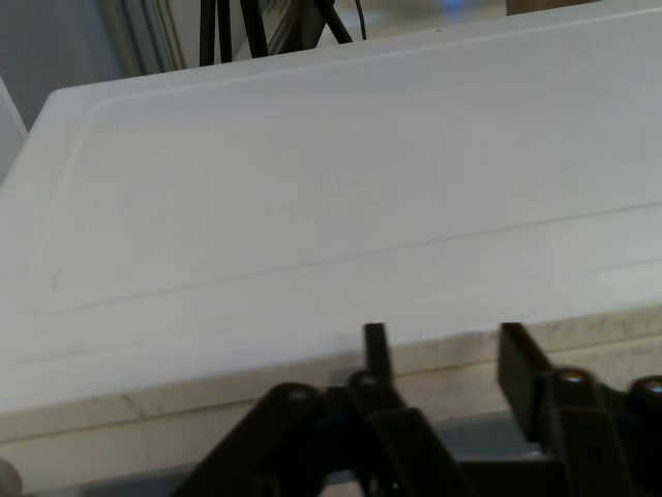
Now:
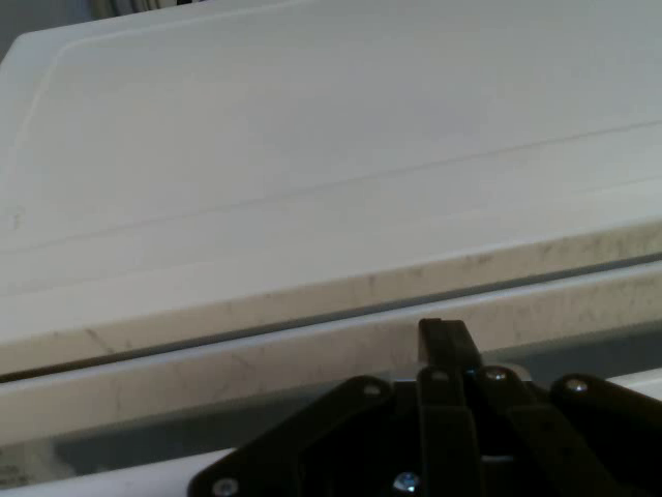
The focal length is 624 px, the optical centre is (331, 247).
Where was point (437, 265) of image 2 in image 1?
[450, 340]
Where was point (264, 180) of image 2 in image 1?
[287, 248]
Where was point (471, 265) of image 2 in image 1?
[483, 341]
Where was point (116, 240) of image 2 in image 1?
[149, 305]
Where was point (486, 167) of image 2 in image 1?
[498, 242]
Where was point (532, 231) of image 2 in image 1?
[540, 310]
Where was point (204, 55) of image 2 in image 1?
[230, 117]
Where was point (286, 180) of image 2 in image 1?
[308, 249]
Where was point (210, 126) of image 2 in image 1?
[237, 191]
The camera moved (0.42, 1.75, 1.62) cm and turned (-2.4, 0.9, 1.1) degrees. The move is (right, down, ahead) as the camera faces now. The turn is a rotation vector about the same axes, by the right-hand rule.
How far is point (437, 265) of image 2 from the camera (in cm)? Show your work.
Same point in image 1: (450, 340)
Lens distortion: small
Without the rotation = (450, 340) rotated by (2.4, -0.9, -1.1) degrees = (441, 311)
Shift in y = 311 - 265 = 46 px
Pixels from centre = 311 - 247 = 64 px
Depth = (focal length * move down - pixels from centre * move ahead) / shift = (624 * 1.75 - 64 * 1.62) / 46 = (1092 - 103.68) / 46 = 988.32 / 46 = 21.5 cm
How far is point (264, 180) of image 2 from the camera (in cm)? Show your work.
Same point in image 1: (287, 248)
Lens distortion: small
Without the rotation = (287, 248) rotated by (2.4, -0.9, -1.1) degrees = (277, 223)
Shift in y = 223 - 180 = 43 px
Pixels from centre = 223 - 247 = -24 px
Depth = (focal length * move down - pixels from centre * move ahead) / shift = (624 * 1.75 - (-24) * 1.62) / 43 = (1092 - (-38.88)) / 43 = 1130.88 / 43 = 26.3 cm
